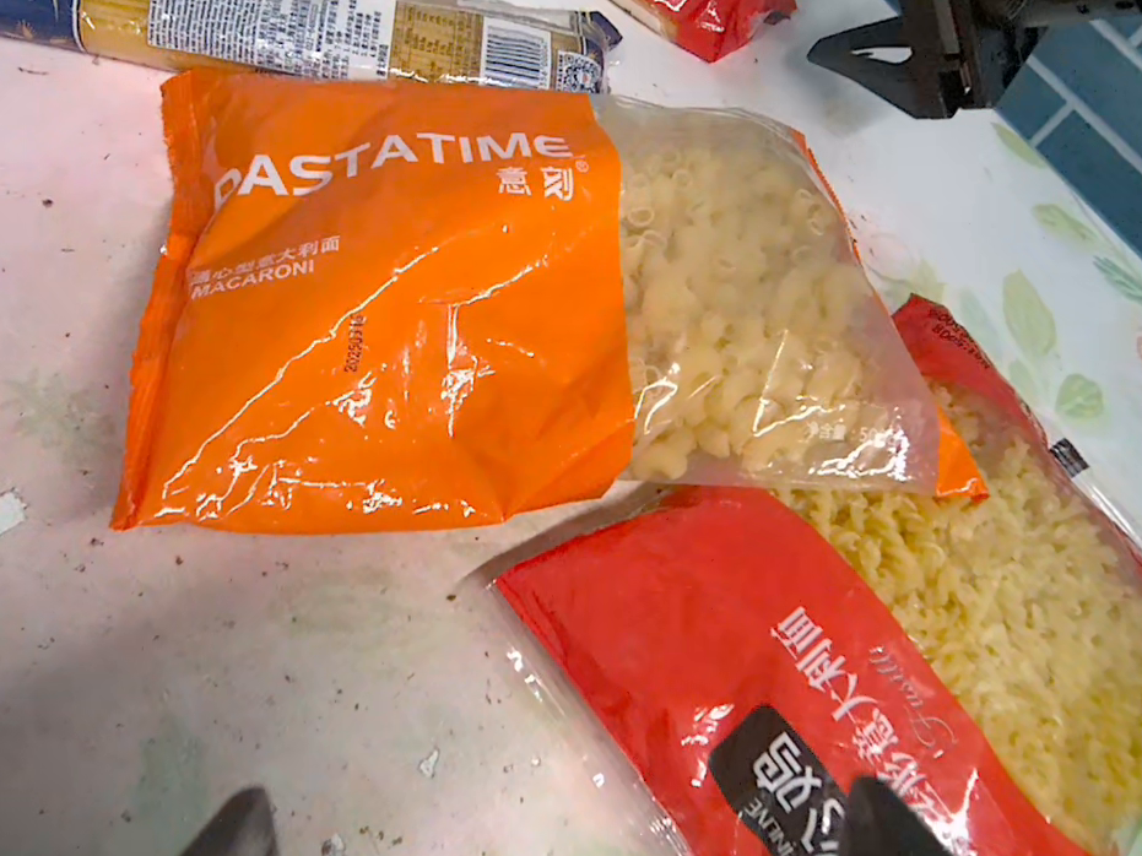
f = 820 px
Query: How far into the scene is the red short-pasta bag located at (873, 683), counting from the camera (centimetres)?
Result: 24.0 centimetres.
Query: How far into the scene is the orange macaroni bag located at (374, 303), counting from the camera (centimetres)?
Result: 25.0 centimetres.
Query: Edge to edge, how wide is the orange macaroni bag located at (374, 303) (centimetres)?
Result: 14.5 centimetres.
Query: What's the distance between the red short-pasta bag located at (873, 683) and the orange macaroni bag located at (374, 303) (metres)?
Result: 0.180 metres.
